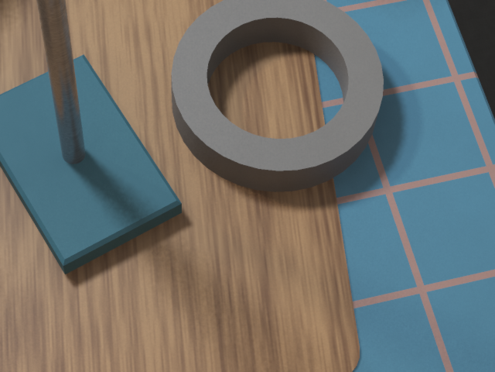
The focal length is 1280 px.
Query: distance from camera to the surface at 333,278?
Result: Somewhere near 66.0 centimeters.
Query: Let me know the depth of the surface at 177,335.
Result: I'd say 64.2 centimeters.
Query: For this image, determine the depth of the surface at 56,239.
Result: Maybe 64.6 centimeters.
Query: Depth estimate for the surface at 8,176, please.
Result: About 66.6 centimeters.
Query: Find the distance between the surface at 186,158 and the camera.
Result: Somewhere near 68.8 centimeters.
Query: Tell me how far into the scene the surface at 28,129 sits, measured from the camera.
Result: Depth: 67.4 centimeters.
